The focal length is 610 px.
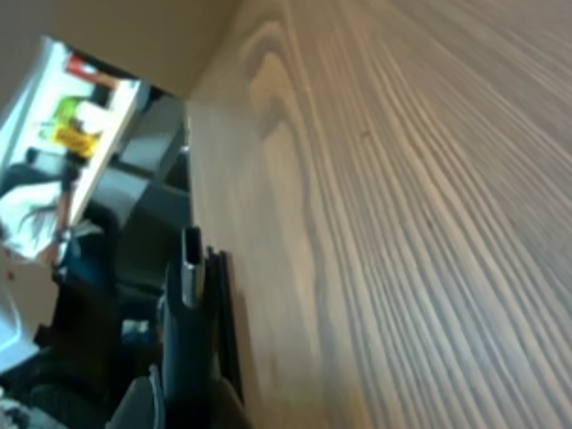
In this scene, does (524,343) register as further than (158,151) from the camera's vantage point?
No

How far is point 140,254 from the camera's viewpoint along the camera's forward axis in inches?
108.59

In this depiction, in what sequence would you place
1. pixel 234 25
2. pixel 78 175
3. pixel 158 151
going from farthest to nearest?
1. pixel 158 151
2. pixel 78 175
3. pixel 234 25

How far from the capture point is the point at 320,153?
0.469 metres

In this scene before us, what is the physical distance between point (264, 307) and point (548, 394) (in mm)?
246

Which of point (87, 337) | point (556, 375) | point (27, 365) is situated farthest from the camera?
point (87, 337)

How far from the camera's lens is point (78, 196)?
2.416m

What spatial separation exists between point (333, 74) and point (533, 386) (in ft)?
0.995

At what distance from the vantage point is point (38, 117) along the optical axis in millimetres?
2533

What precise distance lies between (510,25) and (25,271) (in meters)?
0.316

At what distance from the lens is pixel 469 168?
324mm

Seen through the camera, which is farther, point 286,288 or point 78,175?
point 78,175

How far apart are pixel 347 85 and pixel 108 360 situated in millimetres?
264

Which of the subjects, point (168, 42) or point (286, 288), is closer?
point (286, 288)

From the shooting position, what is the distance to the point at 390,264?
13.92 inches

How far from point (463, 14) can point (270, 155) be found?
0.224m

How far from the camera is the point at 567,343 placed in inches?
9.79

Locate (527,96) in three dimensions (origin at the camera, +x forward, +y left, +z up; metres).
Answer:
(0.306, -0.112, 0.056)

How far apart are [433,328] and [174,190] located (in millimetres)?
2474

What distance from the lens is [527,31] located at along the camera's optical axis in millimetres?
321

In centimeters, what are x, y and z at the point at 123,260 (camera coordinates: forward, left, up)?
(273.5, 75.0, -21.2)

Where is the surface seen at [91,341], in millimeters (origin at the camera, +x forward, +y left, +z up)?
(398, 131, -85)

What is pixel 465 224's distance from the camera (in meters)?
0.314
